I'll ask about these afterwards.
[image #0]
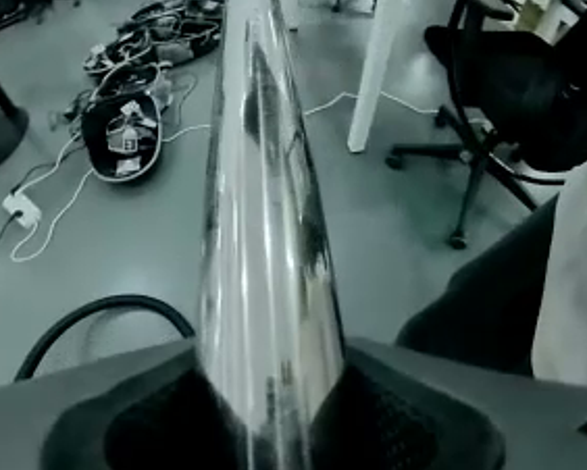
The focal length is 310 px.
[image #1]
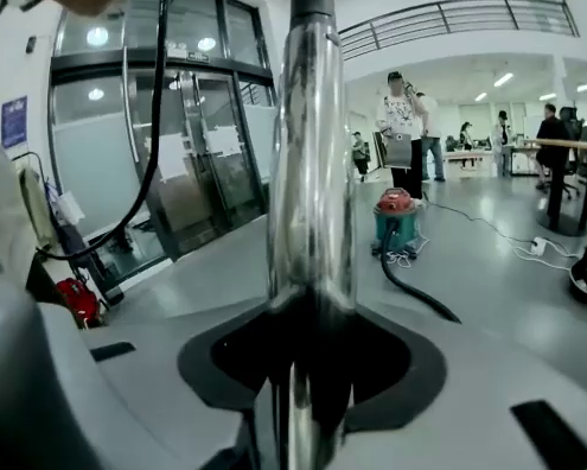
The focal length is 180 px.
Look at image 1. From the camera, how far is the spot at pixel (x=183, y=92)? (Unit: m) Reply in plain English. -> About 1.820 m.
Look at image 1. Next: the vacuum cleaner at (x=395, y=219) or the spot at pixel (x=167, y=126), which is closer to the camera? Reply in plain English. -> The vacuum cleaner at (x=395, y=219), by the look of it.
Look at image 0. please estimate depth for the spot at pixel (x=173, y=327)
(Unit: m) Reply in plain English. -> 0.917 m or so.
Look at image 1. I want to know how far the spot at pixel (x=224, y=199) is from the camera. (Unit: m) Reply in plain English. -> 2.621 m.
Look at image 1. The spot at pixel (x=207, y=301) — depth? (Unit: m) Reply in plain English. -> It's 1.286 m away.
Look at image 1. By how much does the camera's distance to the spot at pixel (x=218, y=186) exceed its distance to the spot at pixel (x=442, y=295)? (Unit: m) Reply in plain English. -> 1.737 m more distance.
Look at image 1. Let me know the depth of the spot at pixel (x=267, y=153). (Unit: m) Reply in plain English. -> 3.197 m from the camera.
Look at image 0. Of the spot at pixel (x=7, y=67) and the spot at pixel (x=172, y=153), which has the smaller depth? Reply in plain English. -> The spot at pixel (x=172, y=153) is nearer.
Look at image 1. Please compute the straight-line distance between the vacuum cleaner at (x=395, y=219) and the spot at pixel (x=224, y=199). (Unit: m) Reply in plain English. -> Roughly 2.349 m.
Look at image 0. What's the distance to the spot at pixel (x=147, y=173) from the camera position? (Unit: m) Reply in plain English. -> The spot at pixel (x=147, y=173) sits about 1.175 m away.
